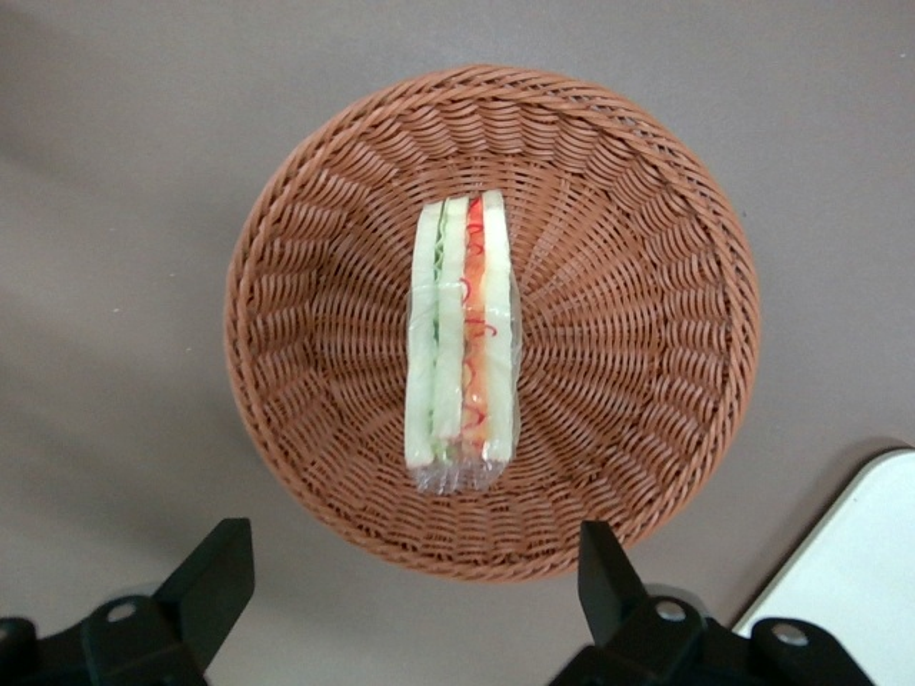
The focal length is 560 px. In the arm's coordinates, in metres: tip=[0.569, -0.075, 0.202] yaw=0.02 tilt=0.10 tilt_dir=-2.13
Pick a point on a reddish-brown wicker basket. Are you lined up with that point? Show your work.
Reddish-brown wicker basket: pixel (631, 256)
Where the gripper would land: (442, 426)
Offset right in the image ≈ 0.103 m
Offset up in the image ≈ 0.063 m
Image right, in the arm's axes = (cos(yaw), sin(yaw)) = (cos(0.02), sin(0.02)) = (1.000, 0.020)
Image up, in the arm's axes = (-sin(yaw), cos(yaw)) = (-0.020, 1.000)
Move = offset right × image right + offset up × image up = 0.103 × (1.000, 0.020) + 0.063 × (-0.020, 1.000) = (0.102, 0.065) m
Target = tip + move = (0.569, -0.075) + (0.102, 0.065) = (0.671, -0.010) m
Distance to move = √(0.102² + 0.065²) = 0.121 m
Lined up (within 0.02 m)? 0.121 ≥ 0.02, so no
